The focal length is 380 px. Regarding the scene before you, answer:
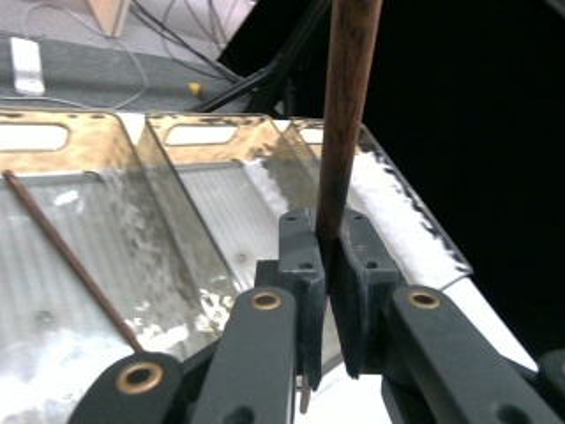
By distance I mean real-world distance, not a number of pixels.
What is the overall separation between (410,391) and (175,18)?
6.638ft

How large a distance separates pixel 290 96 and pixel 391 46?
428mm

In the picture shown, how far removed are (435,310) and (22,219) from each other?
0.326 metres

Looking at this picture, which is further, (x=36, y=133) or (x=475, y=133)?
(x=475, y=133)

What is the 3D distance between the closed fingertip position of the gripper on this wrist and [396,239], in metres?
0.455

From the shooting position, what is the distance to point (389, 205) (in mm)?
546

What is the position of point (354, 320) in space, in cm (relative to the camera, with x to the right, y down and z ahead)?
(1.5, 2.3, 8.1)

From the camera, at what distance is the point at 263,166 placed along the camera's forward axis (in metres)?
0.464

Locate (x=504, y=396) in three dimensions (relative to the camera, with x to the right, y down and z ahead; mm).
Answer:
(28, 23, 48)

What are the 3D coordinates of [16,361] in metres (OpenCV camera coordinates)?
(-0.169, 0.095, 0.245)

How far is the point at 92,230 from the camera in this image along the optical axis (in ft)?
1.062

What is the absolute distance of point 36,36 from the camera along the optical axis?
1335mm

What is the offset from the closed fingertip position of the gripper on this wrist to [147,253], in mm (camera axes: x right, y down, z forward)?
(-119, 25, 193)

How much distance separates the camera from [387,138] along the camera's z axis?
131.1 centimetres

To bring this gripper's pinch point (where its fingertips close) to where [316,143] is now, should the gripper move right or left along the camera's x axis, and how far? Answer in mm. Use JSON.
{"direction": "right", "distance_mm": 38}

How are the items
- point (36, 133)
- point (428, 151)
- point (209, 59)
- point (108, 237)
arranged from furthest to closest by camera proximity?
point (209, 59)
point (428, 151)
point (108, 237)
point (36, 133)

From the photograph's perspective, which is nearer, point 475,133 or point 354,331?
point 354,331

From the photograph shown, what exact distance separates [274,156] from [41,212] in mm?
240

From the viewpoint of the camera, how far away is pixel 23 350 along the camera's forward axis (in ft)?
0.820

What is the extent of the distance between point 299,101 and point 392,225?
1.153 metres

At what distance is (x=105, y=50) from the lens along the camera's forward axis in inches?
58.27

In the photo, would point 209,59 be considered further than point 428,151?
Yes

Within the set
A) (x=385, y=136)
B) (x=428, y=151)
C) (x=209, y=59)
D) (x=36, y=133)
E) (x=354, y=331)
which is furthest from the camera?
(x=209, y=59)

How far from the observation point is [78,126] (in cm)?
30.7

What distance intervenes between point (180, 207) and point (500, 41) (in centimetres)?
110.4

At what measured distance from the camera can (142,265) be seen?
31.6 centimetres

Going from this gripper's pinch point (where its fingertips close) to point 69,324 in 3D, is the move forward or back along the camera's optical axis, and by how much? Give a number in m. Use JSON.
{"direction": "forward", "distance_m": 0.160}
